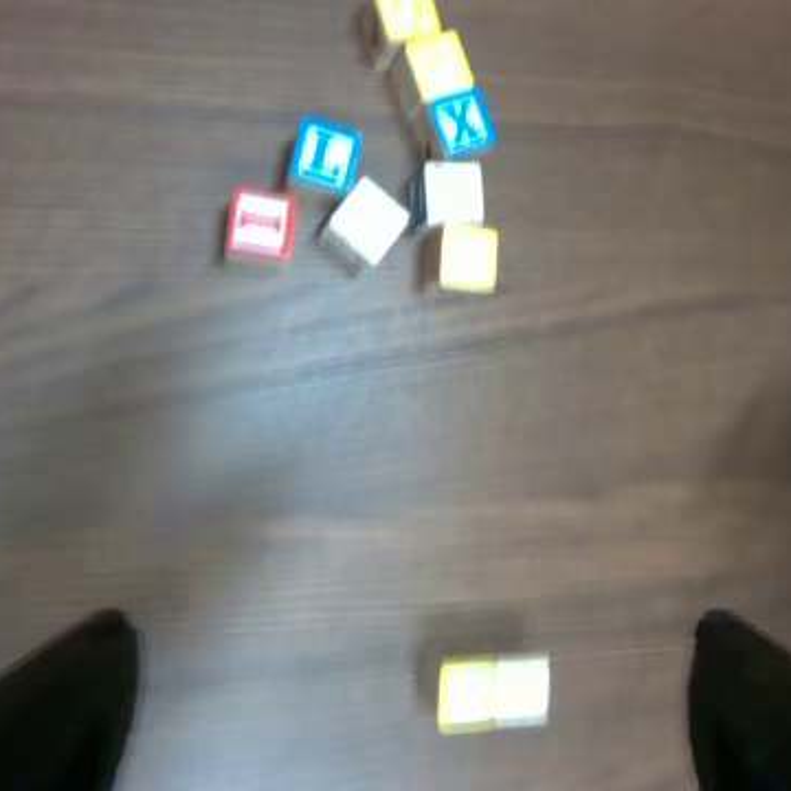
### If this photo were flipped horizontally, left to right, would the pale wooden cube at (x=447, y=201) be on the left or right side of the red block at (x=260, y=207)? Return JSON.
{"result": "left"}

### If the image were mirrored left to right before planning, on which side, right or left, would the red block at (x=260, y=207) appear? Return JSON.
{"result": "right"}

